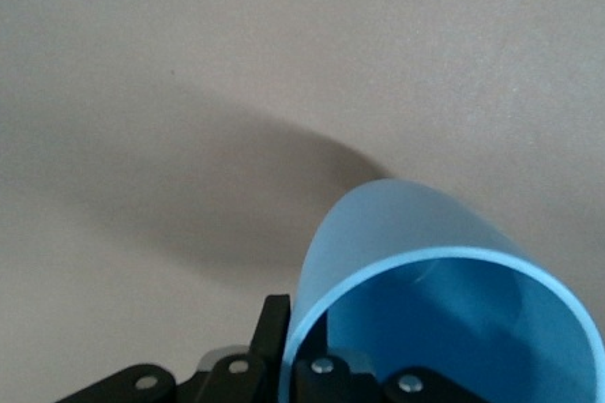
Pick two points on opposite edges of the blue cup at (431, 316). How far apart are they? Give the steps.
Actual size: about 7.0 cm
Opposite edges: (293, 314), (591, 320)
Size in pixels = sqrt((591 - 293)^2 + (320 - 314)^2) = 298 px
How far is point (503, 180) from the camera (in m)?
0.24
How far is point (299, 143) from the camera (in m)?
0.23
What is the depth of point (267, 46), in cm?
21.9
